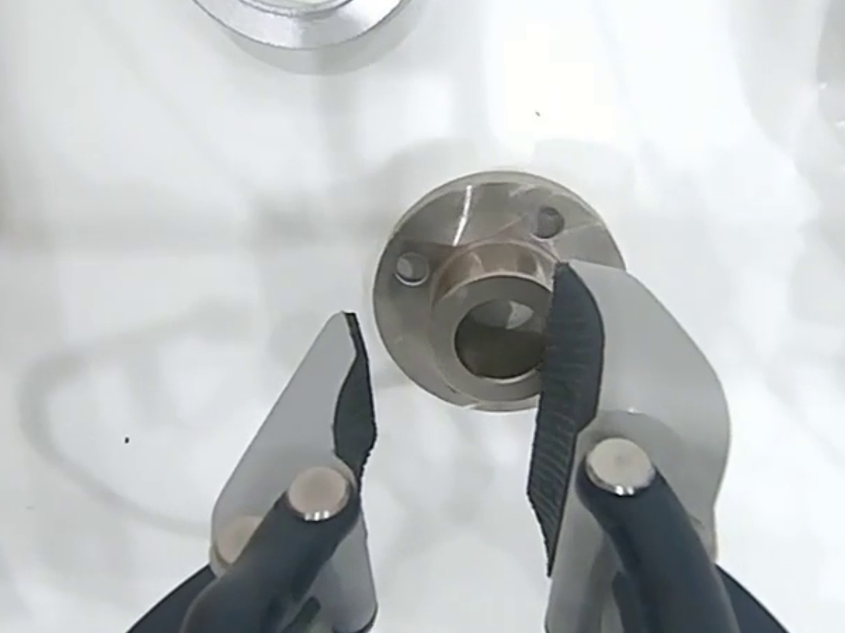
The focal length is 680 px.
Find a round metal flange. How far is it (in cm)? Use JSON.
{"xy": [463, 285], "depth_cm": 12.7}
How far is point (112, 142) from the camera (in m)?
0.141
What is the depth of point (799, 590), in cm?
19.8
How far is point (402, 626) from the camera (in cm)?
21.0
